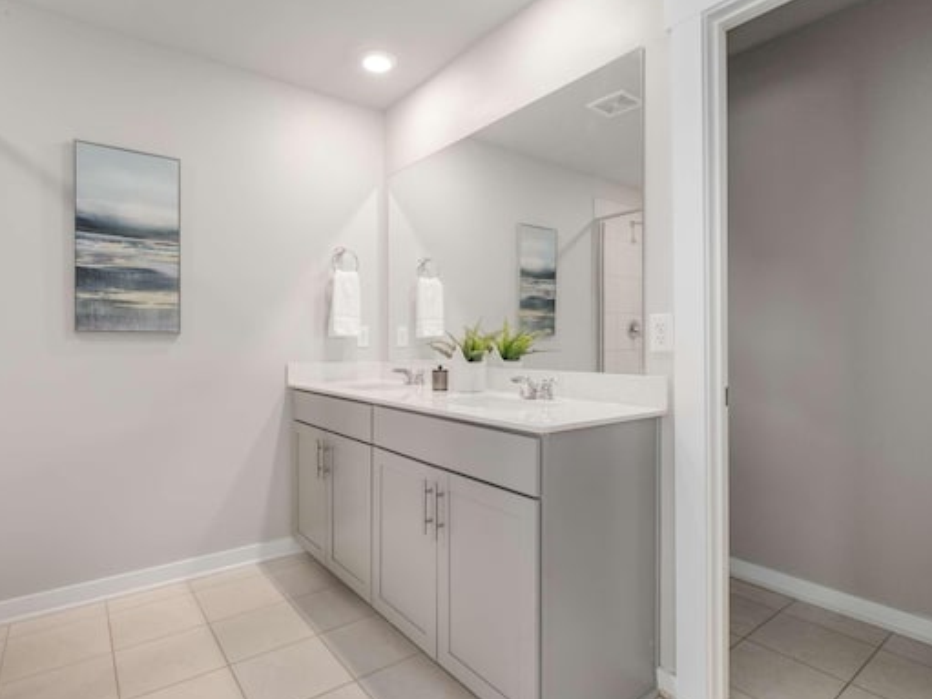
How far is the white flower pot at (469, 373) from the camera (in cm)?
231.4
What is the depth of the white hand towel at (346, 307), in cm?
289.5
